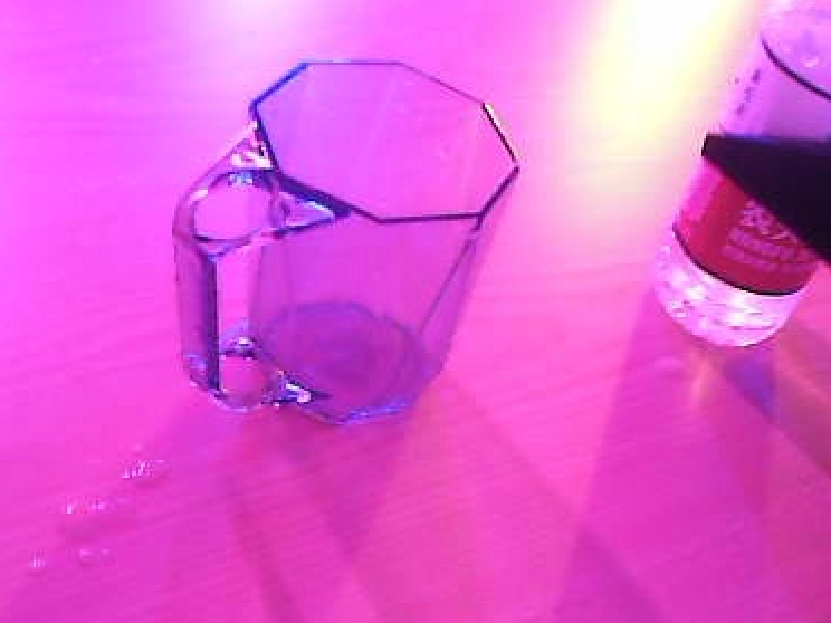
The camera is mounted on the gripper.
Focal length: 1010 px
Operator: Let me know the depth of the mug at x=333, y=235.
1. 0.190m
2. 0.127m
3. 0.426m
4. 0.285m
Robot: 4.
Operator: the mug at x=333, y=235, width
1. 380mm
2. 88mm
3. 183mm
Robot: 2.
